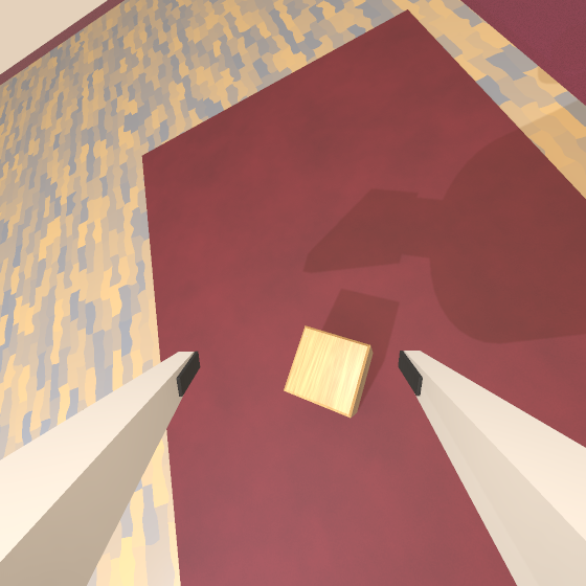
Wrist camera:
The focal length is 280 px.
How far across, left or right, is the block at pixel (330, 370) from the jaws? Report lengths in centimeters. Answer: Right: 1.8 cm
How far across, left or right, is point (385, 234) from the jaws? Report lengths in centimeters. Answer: Right: 6.9 cm
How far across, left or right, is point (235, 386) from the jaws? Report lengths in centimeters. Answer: Left: 4.8 cm
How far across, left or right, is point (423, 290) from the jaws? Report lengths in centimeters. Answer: Right: 8.8 cm
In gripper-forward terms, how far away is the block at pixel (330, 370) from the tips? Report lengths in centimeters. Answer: 2.1 cm
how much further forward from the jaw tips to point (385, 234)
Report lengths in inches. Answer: 4.1 in
